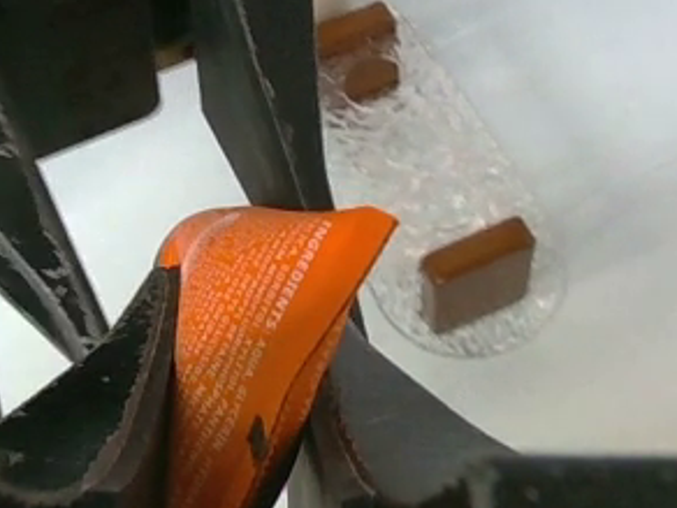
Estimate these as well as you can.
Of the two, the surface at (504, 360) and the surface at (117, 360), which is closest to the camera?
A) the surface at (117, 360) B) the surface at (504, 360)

A)

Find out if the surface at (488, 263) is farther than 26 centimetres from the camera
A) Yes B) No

A)

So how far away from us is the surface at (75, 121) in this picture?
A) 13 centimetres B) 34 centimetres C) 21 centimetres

C)

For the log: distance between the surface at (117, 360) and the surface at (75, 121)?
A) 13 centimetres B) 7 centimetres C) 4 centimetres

A)

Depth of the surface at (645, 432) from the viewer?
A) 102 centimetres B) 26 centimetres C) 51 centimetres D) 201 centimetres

C)

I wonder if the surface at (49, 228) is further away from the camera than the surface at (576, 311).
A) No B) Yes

A)

